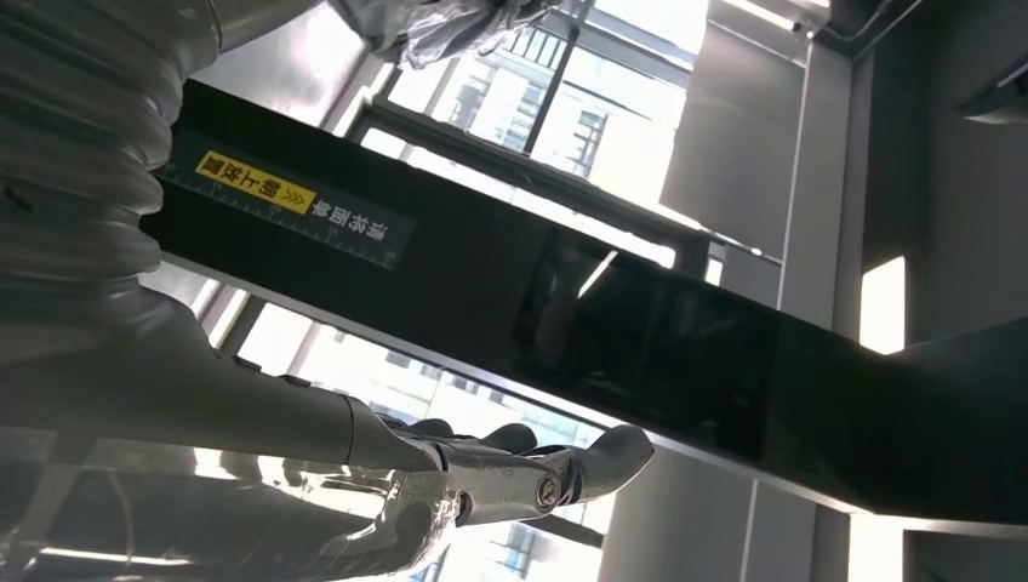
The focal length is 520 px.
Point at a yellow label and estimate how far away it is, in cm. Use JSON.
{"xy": [266, 187], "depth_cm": 39.6}
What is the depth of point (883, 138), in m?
3.325
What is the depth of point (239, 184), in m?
0.393
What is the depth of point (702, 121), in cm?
339.4
